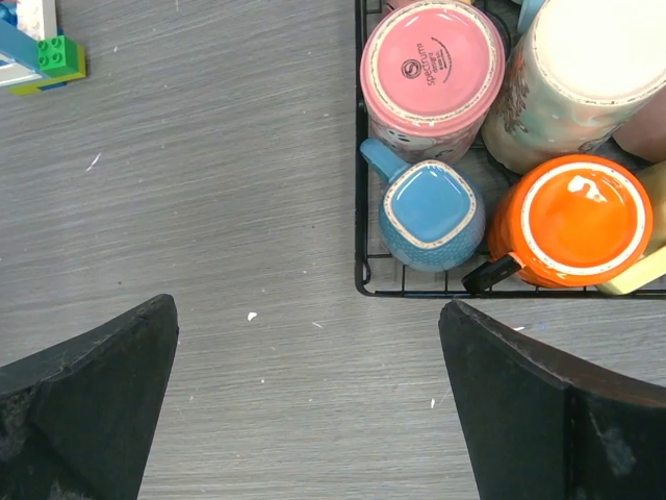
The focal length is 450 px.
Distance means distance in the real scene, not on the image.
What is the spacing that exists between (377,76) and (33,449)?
0.258 meters

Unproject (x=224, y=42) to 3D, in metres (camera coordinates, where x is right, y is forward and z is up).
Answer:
(-0.110, 0.449, 0.209)

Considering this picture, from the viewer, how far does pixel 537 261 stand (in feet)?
0.935

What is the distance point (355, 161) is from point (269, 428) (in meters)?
0.261

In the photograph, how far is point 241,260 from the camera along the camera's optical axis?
437 mm

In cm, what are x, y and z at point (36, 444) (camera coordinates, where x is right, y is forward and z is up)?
(-4.9, 7.2, -3.2)

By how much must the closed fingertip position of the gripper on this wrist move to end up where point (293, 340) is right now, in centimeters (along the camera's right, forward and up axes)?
(-2.8, 27.6, -6.5)

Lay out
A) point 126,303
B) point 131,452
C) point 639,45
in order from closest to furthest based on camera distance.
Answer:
point 131,452 → point 639,45 → point 126,303

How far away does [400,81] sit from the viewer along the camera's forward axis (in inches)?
10.86

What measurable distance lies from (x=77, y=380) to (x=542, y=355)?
3.72 inches

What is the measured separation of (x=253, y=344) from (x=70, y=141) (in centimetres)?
30.0

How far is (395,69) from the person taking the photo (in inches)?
10.88

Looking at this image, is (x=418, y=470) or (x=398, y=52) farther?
(x=418, y=470)

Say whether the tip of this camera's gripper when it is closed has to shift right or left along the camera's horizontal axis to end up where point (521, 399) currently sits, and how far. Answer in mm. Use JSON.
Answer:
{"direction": "right", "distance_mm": 47}

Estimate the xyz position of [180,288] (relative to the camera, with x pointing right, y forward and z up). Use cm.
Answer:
(-15.4, 44.8, -3.8)

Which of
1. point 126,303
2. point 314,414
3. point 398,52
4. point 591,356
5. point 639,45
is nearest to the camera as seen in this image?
point 639,45

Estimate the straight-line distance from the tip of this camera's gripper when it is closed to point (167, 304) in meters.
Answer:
0.044

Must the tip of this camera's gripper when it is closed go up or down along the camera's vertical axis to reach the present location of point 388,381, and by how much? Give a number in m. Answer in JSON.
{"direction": "down", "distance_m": 0.099}

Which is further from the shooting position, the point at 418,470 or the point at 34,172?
the point at 34,172

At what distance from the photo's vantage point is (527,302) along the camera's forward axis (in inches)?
15.30

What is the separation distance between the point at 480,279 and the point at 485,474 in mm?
219

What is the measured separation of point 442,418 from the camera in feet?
1.304

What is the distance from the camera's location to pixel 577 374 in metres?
0.085

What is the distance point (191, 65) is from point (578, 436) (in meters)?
0.477

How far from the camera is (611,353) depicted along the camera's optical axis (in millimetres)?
376

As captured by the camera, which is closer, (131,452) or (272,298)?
(131,452)

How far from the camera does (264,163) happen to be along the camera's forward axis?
1.432 ft
